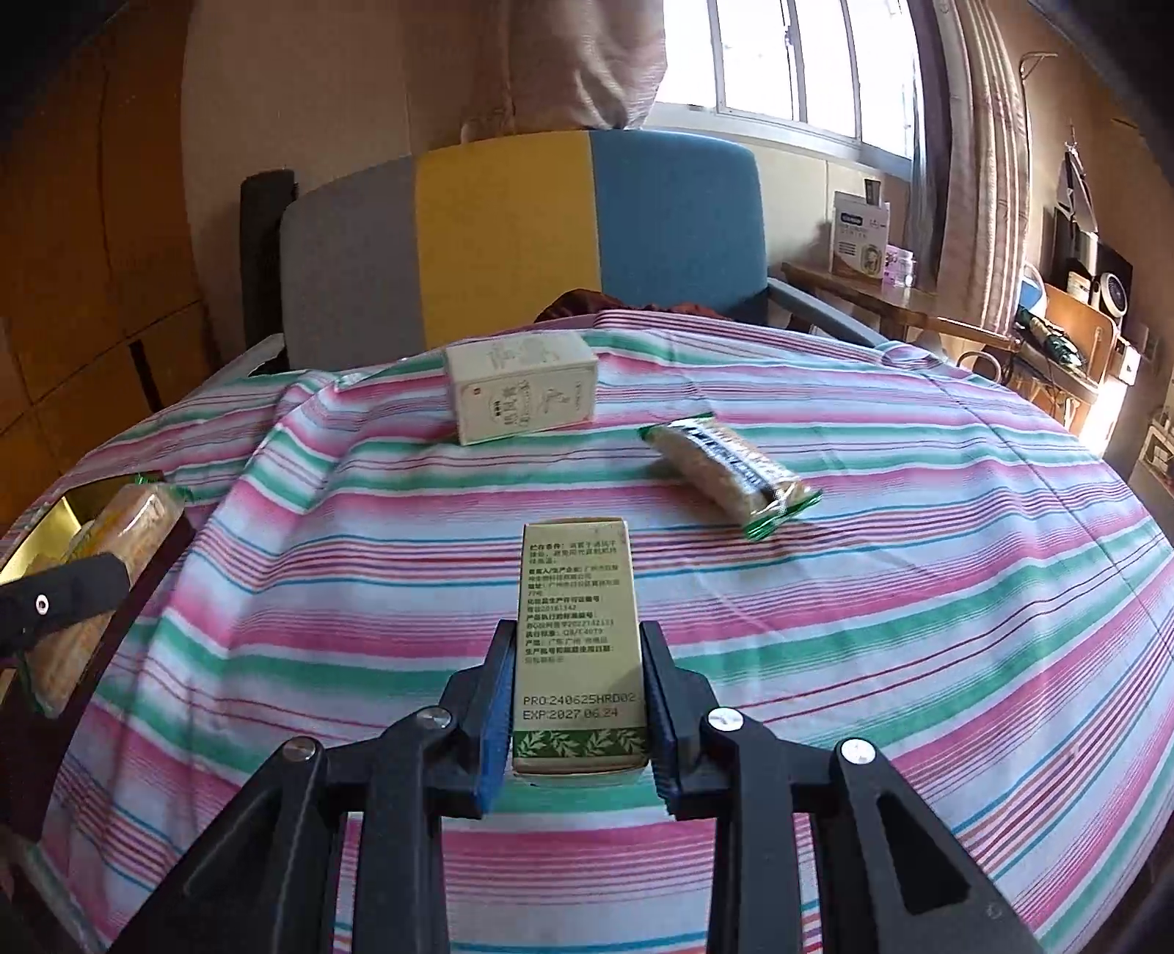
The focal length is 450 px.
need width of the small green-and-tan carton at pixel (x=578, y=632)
Approximately 1.2 in.
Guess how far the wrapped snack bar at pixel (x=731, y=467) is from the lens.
Approximately 9.0 in.
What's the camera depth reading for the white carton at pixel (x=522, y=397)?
Approximately 11.1 in.
